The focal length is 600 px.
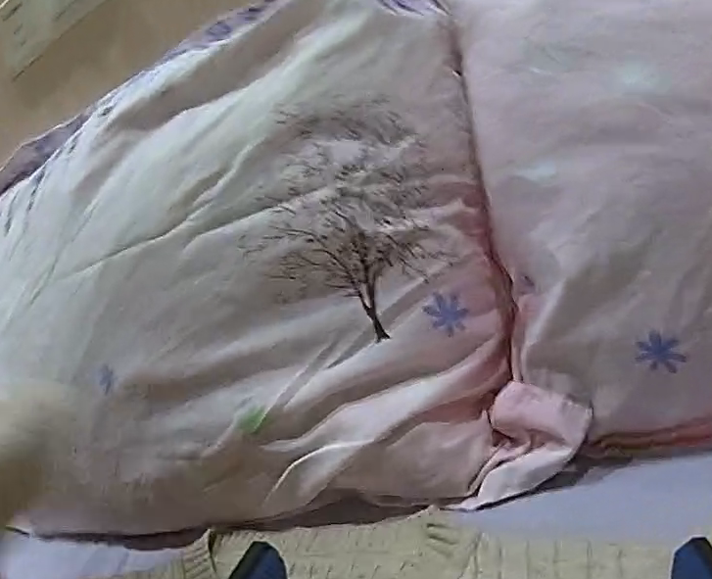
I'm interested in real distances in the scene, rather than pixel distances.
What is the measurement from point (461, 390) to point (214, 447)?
160 millimetres

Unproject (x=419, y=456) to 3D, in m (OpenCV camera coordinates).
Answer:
(0.035, 0.094, 0.329)

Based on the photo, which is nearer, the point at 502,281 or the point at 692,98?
the point at 692,98

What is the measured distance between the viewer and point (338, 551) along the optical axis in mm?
325

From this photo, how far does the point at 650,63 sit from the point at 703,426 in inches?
7.46

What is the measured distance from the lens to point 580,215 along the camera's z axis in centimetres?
27.7

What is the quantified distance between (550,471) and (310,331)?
0.156 metres

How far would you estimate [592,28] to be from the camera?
0.876 feet

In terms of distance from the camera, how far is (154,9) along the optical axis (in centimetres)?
46.8

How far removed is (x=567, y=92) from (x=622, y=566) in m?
0.231

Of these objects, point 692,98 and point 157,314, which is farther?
point 157,314

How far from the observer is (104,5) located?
1.597 ft

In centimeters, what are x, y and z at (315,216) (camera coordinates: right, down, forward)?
(-2.3, -4.1, 33.6)

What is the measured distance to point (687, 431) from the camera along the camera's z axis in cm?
27.4

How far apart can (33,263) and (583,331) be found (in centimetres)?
40.3

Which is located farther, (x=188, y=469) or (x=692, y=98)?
(x=188, y=469)

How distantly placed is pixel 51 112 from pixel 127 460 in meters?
0.370

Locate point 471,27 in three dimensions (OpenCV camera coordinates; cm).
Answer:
(5.8, -15.1, 31.7)

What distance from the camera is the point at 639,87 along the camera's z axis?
253mm

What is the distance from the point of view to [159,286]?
366 millimetres

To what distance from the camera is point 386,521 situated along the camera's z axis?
333 millimetres
